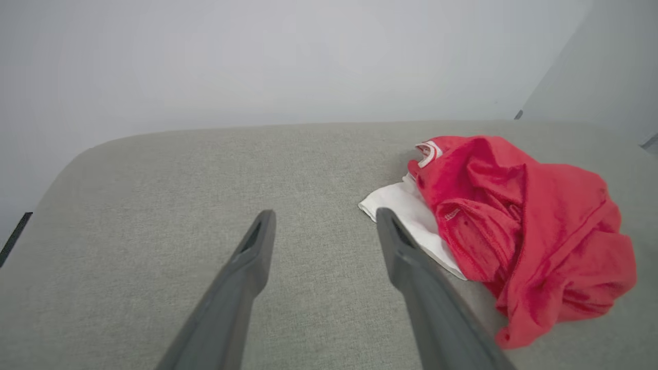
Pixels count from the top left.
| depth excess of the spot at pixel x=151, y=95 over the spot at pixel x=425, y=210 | 0.16 meters |
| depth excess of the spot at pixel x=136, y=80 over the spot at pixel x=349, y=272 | 0.19 meters |
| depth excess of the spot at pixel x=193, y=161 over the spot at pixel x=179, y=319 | 0.13 meters |
